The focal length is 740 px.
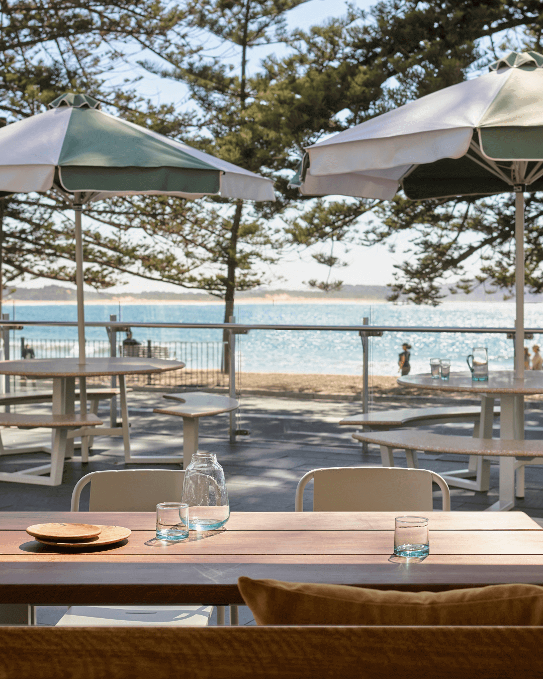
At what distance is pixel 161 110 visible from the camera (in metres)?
16.6

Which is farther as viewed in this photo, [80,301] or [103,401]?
[103,401]

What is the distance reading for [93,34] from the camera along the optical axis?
54.9ft

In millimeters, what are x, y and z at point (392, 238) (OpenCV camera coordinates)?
(2417, -2006, 14789)

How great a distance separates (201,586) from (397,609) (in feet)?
1.38

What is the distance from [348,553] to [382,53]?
13.1 metres

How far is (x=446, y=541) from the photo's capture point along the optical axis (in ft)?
5.31

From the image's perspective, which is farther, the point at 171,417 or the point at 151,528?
the point at 171,417

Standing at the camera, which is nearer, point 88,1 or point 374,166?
point 374,166

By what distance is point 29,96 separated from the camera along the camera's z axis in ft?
50.8

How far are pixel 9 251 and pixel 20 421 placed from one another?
14.4m

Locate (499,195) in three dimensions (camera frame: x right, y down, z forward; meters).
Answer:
(4.17, -2.63, 13.60)

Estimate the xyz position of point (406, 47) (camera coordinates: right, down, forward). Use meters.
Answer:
(2.34, -5.07, 12.91)

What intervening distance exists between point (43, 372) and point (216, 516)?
3.03m

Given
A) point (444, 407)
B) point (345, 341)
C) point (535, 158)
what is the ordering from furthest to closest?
1. point (345, 341)
2. point (444, 407)
3. point (535, 158)

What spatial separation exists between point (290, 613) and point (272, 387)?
650cm

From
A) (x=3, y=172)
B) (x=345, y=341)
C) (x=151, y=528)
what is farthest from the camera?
(x=345, y=341)

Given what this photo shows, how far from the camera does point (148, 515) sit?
1.82 metres

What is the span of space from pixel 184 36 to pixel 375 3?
4990mm

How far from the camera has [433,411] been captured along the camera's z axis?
4859mm

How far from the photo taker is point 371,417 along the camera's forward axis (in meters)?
4.38

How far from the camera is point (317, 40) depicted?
1368 centimetres

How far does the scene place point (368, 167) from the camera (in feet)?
11.4
